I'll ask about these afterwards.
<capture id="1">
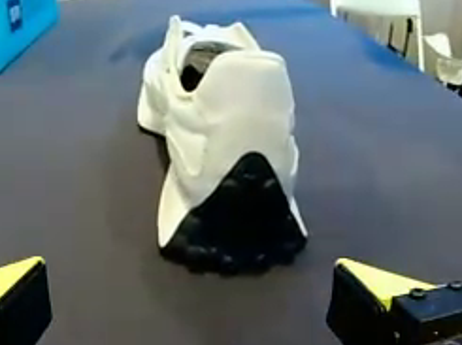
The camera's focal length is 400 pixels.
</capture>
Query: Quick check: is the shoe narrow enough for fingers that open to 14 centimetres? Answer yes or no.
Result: yes
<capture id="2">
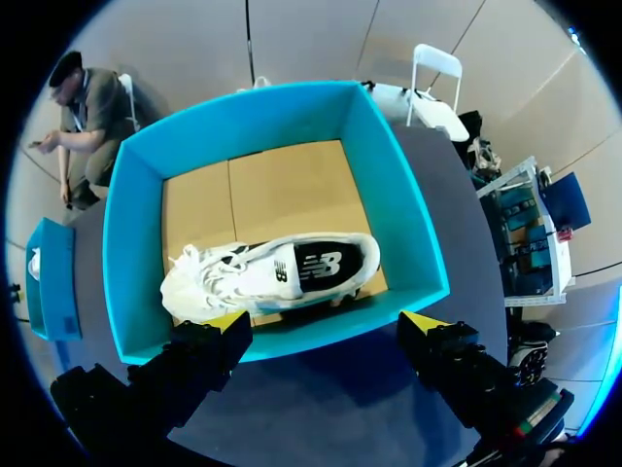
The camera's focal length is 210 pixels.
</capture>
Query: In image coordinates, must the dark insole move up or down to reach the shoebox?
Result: up
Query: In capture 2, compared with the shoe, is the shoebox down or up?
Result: up
